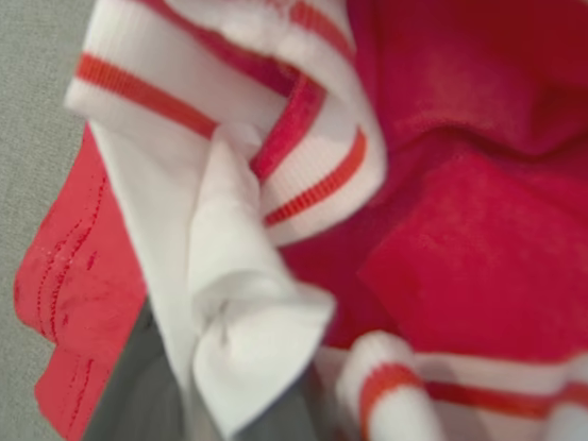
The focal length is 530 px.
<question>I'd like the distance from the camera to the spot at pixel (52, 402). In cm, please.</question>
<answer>17.7 centimetres</answer>
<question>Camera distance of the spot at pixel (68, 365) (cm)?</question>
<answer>17.2 centimetres</answer>
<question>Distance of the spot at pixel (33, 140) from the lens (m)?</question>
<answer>0.226 metres</answer>
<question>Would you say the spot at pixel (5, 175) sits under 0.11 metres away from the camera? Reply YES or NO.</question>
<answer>NO</answer>
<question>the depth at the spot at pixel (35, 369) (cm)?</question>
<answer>20.0 centimetres</answer>
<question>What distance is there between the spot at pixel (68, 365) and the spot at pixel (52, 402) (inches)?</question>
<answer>0.7 inches</answer>
